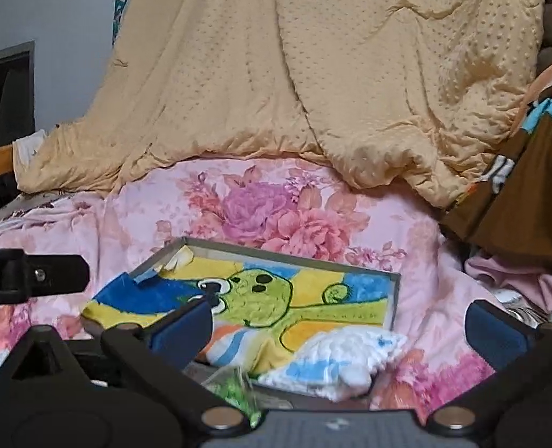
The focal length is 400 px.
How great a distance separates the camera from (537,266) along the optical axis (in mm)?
374

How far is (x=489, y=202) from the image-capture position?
0.49 metres

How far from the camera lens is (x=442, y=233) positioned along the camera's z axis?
0.57 metres

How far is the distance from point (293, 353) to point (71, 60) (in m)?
1.44

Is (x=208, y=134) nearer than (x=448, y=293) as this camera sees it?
No

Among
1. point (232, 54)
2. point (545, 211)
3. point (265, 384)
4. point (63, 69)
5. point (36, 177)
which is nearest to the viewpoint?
point (265, 384)

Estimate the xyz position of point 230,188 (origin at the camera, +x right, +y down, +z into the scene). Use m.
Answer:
(-0.083, -0.063, 0.715)

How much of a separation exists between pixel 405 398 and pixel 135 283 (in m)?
0.37

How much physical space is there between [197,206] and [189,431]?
0.65 meters

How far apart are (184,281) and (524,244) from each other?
45.4 centimetres

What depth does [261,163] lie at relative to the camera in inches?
29.13

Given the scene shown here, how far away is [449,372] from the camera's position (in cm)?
34.1

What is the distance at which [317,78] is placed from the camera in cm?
80.3

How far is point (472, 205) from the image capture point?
0.50m

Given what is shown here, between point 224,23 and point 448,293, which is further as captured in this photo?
point 224,23

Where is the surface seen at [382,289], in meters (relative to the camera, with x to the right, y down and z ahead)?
(0.141, 0.089, 0.513)

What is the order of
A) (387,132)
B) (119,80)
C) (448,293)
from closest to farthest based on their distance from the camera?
1. (448,293)
2. (387,132)
3. (119,80)

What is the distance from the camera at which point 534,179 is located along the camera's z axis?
39.9 centimetres

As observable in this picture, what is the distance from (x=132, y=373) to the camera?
0.245 feet

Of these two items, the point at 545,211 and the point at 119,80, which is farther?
the point at 119,80

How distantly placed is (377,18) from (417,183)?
489 millimetres

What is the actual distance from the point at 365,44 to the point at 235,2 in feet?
1.12

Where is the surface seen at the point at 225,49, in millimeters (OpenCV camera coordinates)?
(-130, -404, 865)
